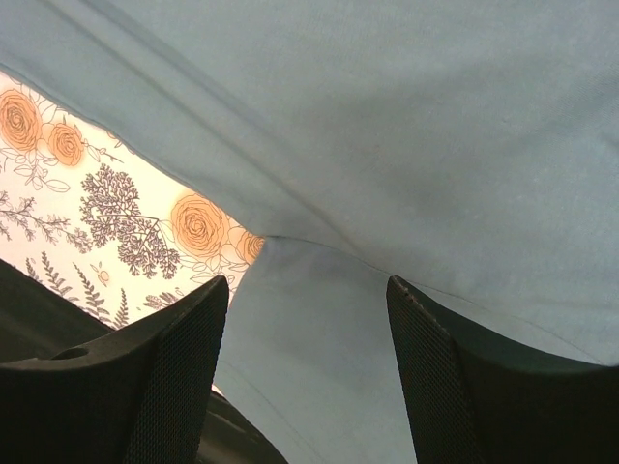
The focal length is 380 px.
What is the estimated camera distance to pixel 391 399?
21.7cm

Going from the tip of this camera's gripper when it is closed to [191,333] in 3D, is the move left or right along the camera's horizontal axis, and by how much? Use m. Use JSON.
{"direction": "left", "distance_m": 0.031}

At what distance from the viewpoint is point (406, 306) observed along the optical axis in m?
0.120

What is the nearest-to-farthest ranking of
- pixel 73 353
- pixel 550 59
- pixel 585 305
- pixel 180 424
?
1. pixel 73 353
2. pixel 180 424
3. pixel 550 59
4. pixel 585 305

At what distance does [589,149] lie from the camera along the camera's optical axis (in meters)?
0.155

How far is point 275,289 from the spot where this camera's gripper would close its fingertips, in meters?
0.075

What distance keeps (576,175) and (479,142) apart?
0.042 m

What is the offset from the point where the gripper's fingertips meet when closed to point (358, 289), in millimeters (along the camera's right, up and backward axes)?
(27, -9, -55)

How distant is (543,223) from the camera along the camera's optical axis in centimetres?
16.8

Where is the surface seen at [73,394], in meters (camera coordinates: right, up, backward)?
(-0.034, -0.023, -0.054)

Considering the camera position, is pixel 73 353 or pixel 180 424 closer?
pixel 73 353

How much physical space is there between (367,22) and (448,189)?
8.4cm

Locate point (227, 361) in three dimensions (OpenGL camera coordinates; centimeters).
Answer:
(-5.3, -8.1, -24.6)

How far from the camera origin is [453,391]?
3.16 inches

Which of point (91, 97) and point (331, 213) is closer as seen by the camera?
point (331, 213)

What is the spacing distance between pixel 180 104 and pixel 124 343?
161mm

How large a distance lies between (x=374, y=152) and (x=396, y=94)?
28 mm

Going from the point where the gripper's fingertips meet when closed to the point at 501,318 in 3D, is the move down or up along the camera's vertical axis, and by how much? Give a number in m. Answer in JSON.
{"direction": "down", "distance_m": 0.021}

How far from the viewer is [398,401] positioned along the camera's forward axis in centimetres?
21.6

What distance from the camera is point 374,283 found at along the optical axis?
20.1 cm

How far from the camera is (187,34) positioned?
19.5 cm

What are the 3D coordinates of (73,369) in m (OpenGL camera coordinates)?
(-0.036, -0.020, -0.057)

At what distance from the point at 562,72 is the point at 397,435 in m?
0.202

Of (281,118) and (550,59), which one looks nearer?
(550,59)

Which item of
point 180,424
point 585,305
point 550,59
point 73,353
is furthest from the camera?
point 585,305

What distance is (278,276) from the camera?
0.716 feet

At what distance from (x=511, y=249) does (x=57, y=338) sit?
32.6 cm
